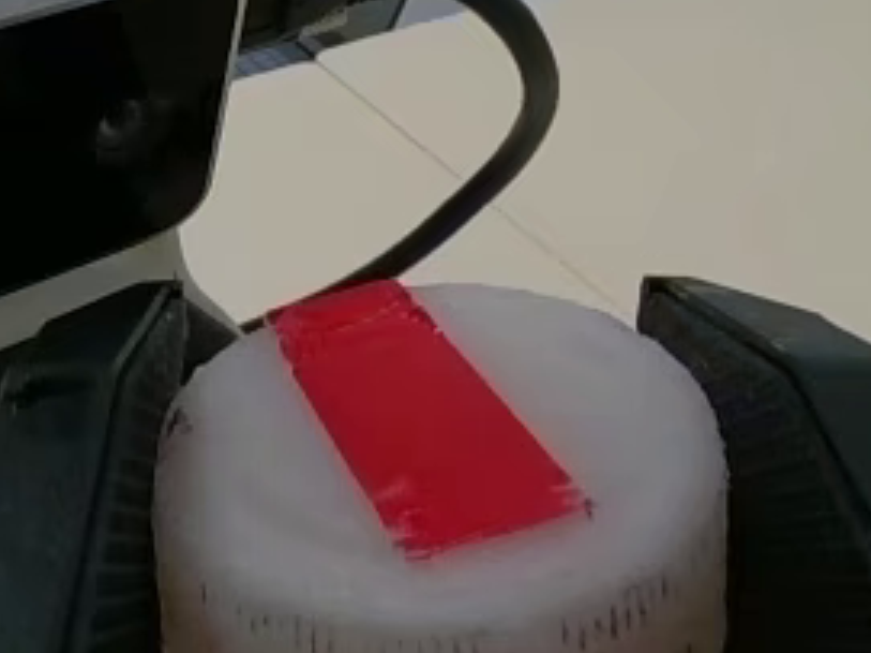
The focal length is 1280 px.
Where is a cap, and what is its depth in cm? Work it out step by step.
Location: (422, 558)
Opposite edges: (162, 598), (721, 598)
Size in the image = 721 - 162 = 559 px
Physical size: about 3.4 cm
Depth = focal length * physical size / size in the image = 1280 * 3.4 / 559 = 7.8 cm
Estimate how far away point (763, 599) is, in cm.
7.6
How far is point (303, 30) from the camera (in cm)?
14.5
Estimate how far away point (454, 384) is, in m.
0.083
